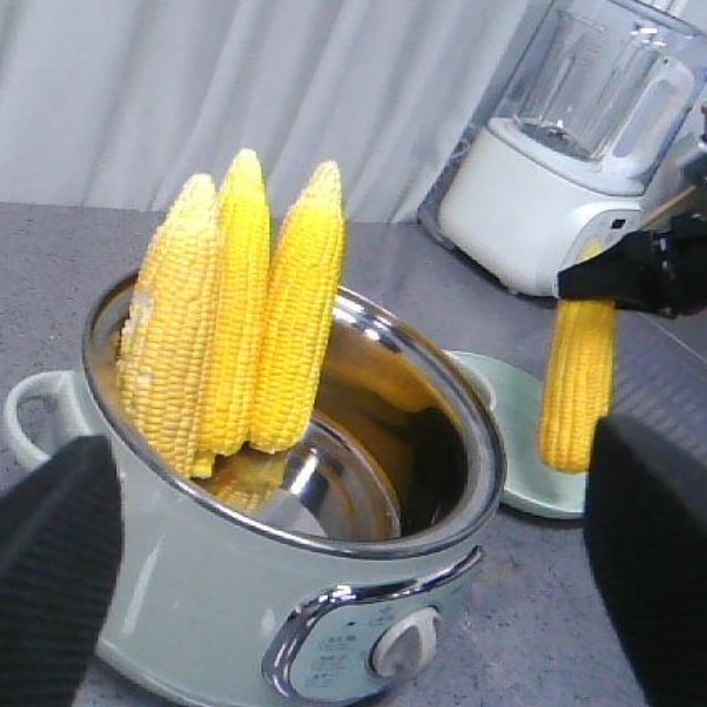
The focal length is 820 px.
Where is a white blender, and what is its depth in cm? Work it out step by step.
Pixel: (553, 178)
Edge pixels: (502, 281), (652, 7)
Span in the image = sqrt((652 - 502)^2 + (281 - 7)^2) = 312 px
Real span: about 36.4 cm
Depth = focal length * real span / span in the image = 820 * 36.4 / 312 = 95.7 cm
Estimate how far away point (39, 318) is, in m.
0.633
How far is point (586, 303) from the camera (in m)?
0.628
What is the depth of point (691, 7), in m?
1.152
